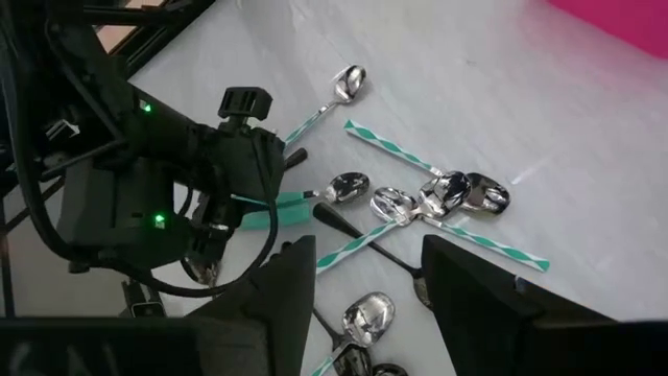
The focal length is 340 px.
> What horizontal direction in the frame should the pink bin near (631, 19) be shifted so that it lines up with the gripper? Answer in JSON.
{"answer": "left"}
> To reach the teal handle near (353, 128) in this image, which way should the pink bin near (631, 19) go vertically? Answer in JSON.
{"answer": "down"}
> Horizontal direction for moving the pink bin near (631, 19) to the teal handle? (left/right)
Answer in JSON.
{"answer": "left"}
